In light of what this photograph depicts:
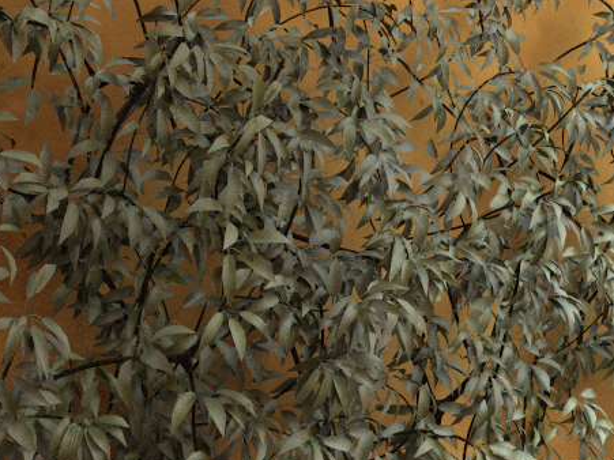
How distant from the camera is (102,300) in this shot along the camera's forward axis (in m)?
2.33

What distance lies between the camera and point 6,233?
240 centimetres

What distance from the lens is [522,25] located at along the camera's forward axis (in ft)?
10.5

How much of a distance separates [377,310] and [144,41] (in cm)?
68

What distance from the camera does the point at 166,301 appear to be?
260 cm

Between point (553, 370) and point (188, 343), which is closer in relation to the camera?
point (188, 343)

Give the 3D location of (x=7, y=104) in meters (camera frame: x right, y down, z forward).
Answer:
(-0.59, -0.25, 2.39)

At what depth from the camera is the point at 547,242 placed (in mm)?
2545

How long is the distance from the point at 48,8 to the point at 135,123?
0.40 meters

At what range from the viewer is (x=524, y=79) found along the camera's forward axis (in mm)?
2490

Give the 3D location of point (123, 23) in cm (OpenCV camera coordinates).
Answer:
(-38, -43, 253)

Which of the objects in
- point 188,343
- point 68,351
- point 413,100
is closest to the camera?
point 68,351

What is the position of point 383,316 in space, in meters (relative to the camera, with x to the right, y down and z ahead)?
(0.14, 0.16, 2.26)

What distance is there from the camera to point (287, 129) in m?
2.31

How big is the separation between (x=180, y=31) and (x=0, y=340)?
701 millimetres

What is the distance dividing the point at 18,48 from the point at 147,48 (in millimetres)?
268

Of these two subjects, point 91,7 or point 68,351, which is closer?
point 68,351

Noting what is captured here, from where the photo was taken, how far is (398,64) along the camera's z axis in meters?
2.95

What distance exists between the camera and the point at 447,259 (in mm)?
2368

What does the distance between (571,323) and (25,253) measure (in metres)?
1.26

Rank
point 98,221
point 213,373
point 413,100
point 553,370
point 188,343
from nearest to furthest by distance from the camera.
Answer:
point 98,221 < point 188,343 < point 213,373 < point 413,100 < point 553,370

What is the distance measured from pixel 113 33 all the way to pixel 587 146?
1245 mm
